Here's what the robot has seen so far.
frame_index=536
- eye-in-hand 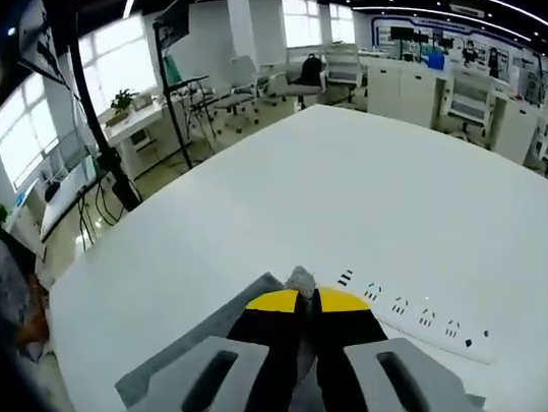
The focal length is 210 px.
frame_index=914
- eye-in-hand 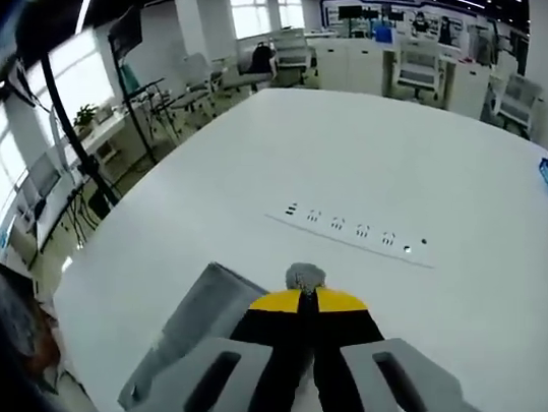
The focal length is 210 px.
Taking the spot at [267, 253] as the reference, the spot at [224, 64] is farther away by 248.9 centimeters.
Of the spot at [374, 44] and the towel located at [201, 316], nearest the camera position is the towel located at [201, 316].
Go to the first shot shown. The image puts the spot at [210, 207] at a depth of 43.6 centimeters.
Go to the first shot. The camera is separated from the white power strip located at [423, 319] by 19.3 centimeters.
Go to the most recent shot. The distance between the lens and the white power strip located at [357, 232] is 31.2 centimeters.
